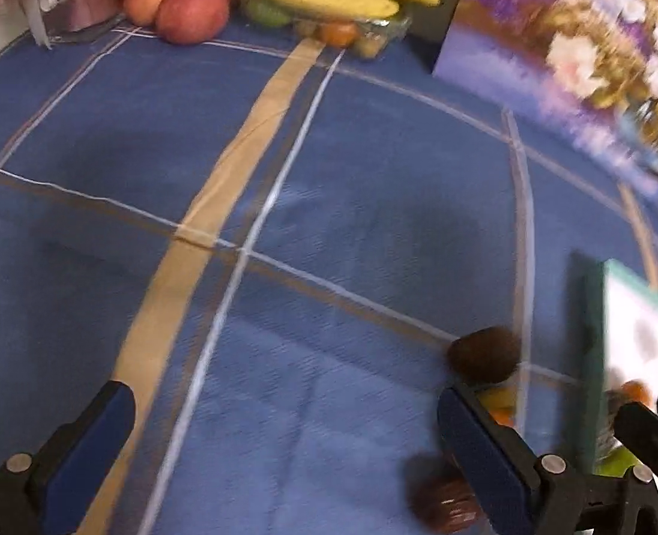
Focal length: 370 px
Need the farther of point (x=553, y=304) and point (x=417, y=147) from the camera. point (x=417, y=147)
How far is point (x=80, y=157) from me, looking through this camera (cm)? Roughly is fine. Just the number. 22
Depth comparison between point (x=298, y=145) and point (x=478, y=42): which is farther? point (x=478, y=42)
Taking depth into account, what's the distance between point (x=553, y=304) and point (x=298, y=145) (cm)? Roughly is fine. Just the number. 23
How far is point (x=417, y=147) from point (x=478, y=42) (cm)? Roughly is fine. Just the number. 17
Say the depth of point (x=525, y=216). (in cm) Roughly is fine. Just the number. 28
